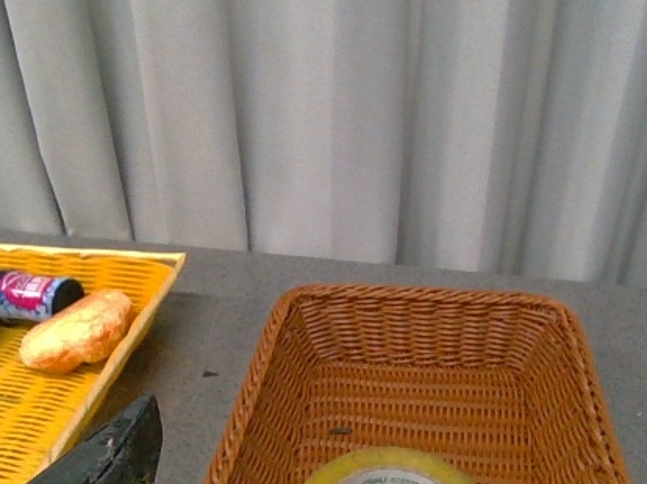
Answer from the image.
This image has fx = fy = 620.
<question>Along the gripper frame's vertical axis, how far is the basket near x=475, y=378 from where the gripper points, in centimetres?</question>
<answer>down: 26.0 centimetres</answer>
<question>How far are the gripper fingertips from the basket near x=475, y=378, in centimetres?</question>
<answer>42.1 centimetres</answer>
